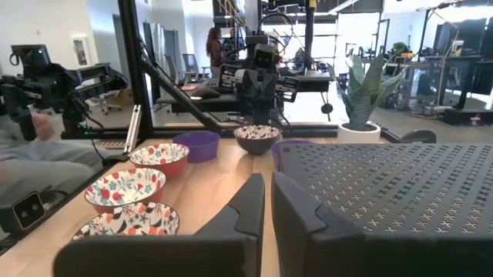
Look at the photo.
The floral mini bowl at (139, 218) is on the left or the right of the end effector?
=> left
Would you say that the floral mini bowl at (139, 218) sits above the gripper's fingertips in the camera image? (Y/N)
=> N.
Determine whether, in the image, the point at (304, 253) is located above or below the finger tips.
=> Below.
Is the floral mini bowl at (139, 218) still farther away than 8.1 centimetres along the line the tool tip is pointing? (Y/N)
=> Y.
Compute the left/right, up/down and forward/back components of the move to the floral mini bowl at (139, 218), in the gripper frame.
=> 15.2 centimetres to the left; 16.4 centimetres down; 18.4 centimetres forward.
